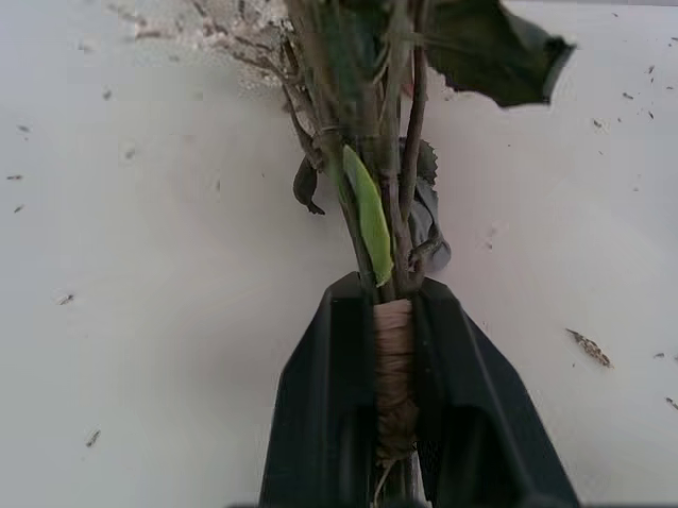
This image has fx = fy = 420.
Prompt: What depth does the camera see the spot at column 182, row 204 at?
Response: 0.127 meters.

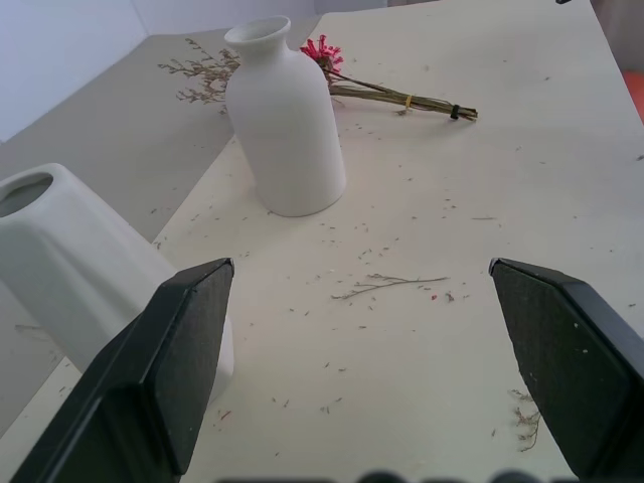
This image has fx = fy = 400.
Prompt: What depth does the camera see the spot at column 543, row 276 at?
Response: 0.079 meters.

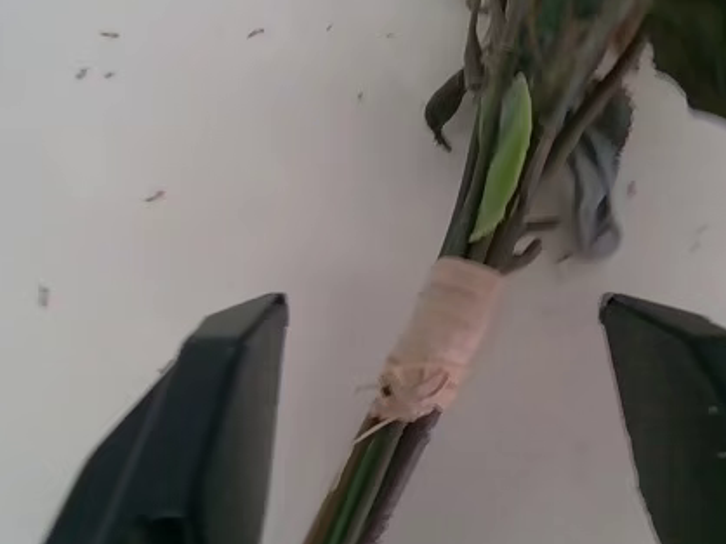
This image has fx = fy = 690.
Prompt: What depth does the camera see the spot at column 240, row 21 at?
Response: 0.168 meters.

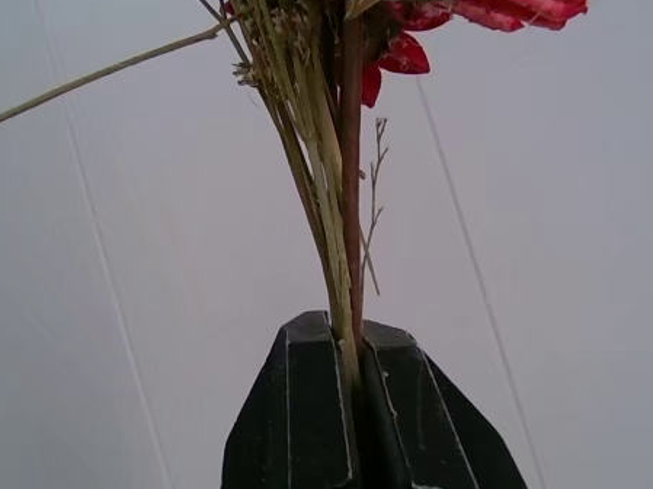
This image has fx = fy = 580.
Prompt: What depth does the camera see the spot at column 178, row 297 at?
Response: 0.618 meters.

